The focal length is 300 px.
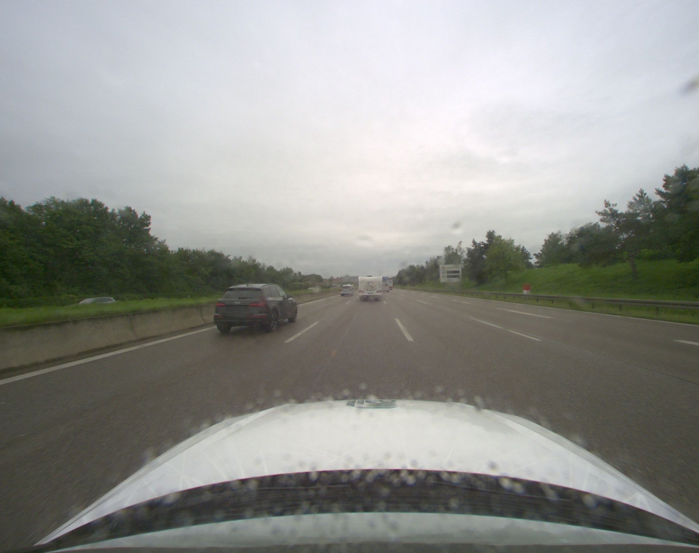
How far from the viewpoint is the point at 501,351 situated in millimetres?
6636

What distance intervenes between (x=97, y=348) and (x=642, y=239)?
35.6m

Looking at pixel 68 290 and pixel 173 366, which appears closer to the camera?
pixel 173 366

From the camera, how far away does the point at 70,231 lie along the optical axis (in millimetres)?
42251

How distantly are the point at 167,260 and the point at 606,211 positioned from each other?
235ft

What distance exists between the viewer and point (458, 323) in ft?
38.8

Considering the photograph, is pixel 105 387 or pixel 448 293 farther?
pixel 448 293

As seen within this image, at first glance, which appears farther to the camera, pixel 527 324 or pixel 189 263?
pixel 189 263

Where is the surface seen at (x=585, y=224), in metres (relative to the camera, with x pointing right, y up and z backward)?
(51.00, 10.91, -62.89)

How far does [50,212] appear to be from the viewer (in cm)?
4162

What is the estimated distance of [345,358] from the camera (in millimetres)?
6487

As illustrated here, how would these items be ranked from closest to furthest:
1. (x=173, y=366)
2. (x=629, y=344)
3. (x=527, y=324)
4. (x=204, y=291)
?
(x=173, y=366), (x=629, y=344), (x=527, y=324), (x=204, y=291)

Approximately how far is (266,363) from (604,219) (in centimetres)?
3605

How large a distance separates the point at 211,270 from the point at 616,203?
7233 centimetres

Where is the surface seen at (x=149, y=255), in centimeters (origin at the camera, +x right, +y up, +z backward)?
(-3502, 363, -5604)

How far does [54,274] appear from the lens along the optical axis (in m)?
40.8

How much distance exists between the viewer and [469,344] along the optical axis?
7.40 m

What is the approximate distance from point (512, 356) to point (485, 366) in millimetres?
1165

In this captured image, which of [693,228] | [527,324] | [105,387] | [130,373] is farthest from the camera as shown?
[693,228]

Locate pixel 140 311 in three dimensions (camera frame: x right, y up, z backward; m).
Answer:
(-6.37, -1.09, -9.74)

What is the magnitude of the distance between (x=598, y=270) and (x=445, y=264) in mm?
27091

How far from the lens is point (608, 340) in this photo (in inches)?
302

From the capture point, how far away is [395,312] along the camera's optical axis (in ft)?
55.7
